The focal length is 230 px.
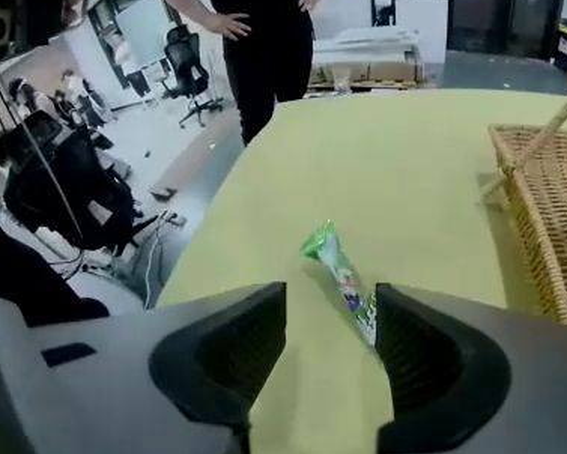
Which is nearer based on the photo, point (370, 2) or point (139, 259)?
point (139, 259)

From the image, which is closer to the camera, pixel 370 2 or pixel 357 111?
pixel 357 111

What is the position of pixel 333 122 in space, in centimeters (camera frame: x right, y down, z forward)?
(7.1, -15.4, 30.8)

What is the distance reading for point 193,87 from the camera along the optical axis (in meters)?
2.37

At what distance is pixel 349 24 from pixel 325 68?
3.753 ft

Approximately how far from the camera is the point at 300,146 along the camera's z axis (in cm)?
29.9

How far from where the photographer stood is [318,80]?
1717mm

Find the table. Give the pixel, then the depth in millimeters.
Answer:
[411, 163], 226 millimeters

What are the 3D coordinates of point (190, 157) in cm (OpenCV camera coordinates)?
(-91.9, -63.7, 211.6)

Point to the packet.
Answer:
(343,275)

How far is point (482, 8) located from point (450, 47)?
2.146ft

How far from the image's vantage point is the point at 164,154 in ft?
8.15

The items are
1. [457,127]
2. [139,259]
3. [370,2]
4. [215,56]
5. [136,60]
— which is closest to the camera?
[457,127]

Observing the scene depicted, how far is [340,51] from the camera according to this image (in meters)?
1.52

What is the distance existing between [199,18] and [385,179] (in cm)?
83.8

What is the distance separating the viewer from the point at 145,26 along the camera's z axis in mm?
2838

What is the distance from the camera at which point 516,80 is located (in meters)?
1.22

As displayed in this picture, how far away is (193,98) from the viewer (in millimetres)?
2853

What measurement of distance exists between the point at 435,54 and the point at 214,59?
2.77 meters
